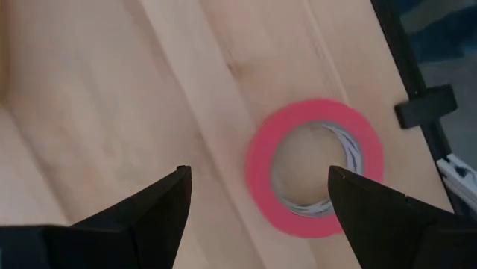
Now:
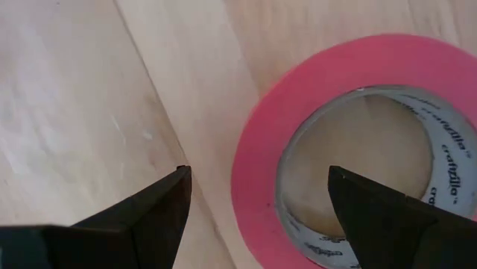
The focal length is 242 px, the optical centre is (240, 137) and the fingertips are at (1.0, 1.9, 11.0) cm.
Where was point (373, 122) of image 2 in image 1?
[316, 140]
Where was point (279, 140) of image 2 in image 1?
[271, 151]
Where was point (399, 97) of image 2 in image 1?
[326, 127]
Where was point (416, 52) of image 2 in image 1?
[329, 109]
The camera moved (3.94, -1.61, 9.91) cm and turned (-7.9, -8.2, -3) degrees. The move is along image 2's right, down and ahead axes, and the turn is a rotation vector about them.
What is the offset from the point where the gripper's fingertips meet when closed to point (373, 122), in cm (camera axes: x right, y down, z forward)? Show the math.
In image 1: (316, 140)
Lens distortion: small
Corrected for the turn = (316, 140) rotated by (7.9, 8.2, 3) degrees = (357, 111)
Parallax in x = 357 - 373 = -16 px
Pixels from centre = 357 - 240 = 117 px
Depth = (focal length * move right - pixels from centre * move ahead) / parallax = (242 * 3.94 - 117 * 9.91) / (-16) = (953.48 - 1159.47) / (-16) = -205.99 / (-16) = 12.9 cm
Right of the camera = (x - centre x) * depth / focal length = (373 - 240) * 12.9 / 242 = 7.1 cm
Down from the camera = (y - centre y) * depth / focal length = (122 - 137) * 12.9 / 242 = -0.8 cm
Offset = (right, down, depth) - fingertips = (7.1, -0.8, 12.9) - (1.0, 1.9, 11.0) = (6.1, -2.7, 1.9) cm
Would the fingertips close on that exact spot? no
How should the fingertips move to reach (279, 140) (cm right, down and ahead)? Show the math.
In image 1: (271, 151)
Lens distortion: small
Corrected for the turn = (271, 151) rotated by (7.9, 8.2, 3) degrees = (307, 120)
Parallax in x = 307 - 279 = 28 px
Pixels from centre = 307 - 240 = 67 px
Depth = (focal length * move right - pixels from centre * move ahead) / parallax = (242 * 3.94 - 67 * 9.91) / 28 = (953.48 - 663.97) / 28 = 289.51 / 28 = 10.3 cm
Right of the camera = (x - centre x) * depth / focal length = (279 - 240) * 10.3 / 242 = 1.7 cm
Down from the camera = (y - centre y) * depth / focal length = (140 - 137) * 10.3 / 242 = 0.1 cm
Offset = (right, down, depth) - fingertips = (1.7, 0.1, 10.3) - (1.0, 1.9, 11.0) = (0.7, -1.8, -0.7) cm
Would the fingertips close on that exact spot? no
